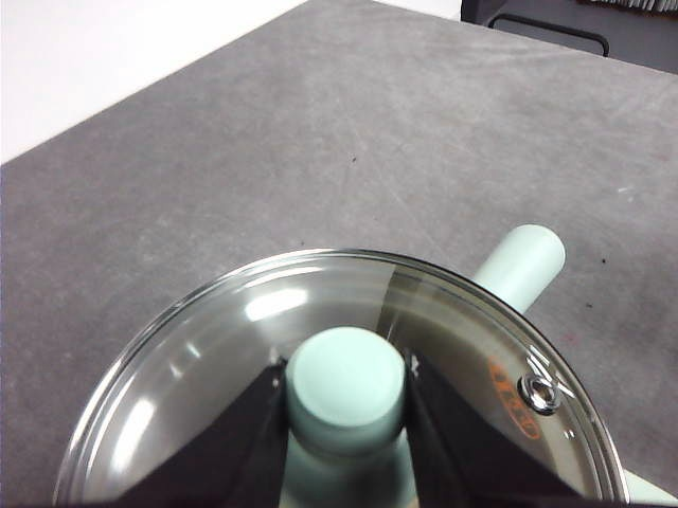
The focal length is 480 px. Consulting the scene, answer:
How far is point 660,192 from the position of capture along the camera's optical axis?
0.45m

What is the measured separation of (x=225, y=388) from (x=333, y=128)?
0.40 metres

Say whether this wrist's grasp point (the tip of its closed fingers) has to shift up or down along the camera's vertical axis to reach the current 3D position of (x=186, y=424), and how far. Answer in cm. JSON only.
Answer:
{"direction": "down", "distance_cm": 2.7}

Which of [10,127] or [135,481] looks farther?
[10,127]

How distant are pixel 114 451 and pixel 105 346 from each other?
0.703ft

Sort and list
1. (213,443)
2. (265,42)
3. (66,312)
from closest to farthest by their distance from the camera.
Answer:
(213,443) → (66,312) → (265,42)

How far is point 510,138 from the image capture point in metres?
0.51

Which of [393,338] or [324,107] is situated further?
[324,107]

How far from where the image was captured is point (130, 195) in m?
0.45

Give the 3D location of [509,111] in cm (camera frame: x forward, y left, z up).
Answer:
(54.1, -18.1, 16.0)

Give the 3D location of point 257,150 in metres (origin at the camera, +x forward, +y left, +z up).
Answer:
(0.493, 0.091, 0.107)

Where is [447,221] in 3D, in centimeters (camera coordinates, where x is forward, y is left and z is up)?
(42.4, -8.9, 2.9)

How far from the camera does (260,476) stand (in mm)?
90

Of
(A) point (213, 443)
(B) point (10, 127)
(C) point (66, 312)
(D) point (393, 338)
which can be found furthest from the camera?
(B) point (10, 127)

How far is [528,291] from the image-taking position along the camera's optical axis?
9.01 inches

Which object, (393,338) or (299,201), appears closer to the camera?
(393,338)

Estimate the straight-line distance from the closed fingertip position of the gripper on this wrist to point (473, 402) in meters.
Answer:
0.06

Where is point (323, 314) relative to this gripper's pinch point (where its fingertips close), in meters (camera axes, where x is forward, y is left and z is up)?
(0.055, 0.010, 0.007)

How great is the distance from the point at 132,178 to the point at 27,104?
137 mm

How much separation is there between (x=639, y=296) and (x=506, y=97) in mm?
291

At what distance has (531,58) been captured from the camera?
62.6cm

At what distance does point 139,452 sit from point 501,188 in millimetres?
389

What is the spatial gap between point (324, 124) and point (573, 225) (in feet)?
0.89

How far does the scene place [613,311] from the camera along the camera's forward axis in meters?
0.36

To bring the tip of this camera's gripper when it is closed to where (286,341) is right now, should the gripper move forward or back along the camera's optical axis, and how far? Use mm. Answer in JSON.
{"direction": "forward", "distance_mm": 51}

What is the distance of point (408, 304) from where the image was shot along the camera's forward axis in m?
0.18

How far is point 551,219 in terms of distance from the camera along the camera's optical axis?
425mm
